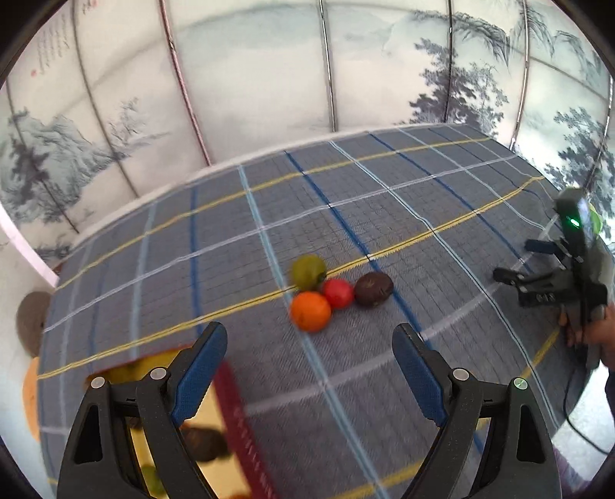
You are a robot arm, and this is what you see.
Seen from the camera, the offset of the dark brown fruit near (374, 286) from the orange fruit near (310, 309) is 2.4 in right, 0.7 in up and 0.5 in forward.
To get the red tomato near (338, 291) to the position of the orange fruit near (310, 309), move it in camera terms 1.0 in left, 0.5 in down and 0.6 in back.
